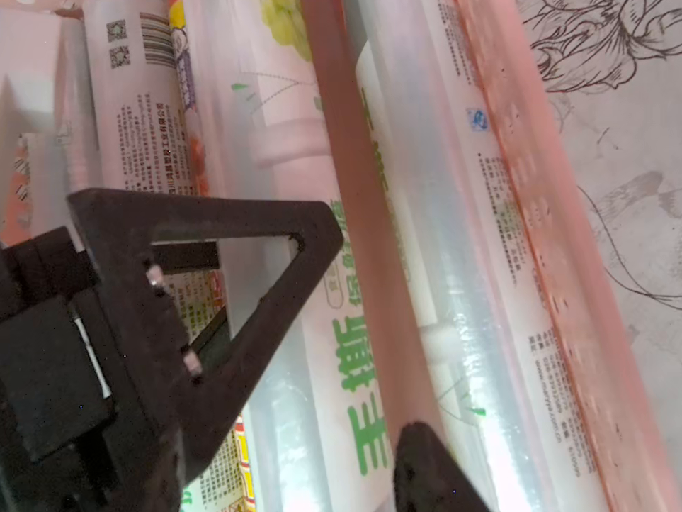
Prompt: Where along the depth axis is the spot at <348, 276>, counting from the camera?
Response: 16.2 cm

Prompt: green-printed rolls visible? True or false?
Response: true

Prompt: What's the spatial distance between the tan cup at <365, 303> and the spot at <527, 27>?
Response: not visible

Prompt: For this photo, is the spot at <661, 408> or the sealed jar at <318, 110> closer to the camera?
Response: not found

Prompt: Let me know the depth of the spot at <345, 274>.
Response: 16.1 cm

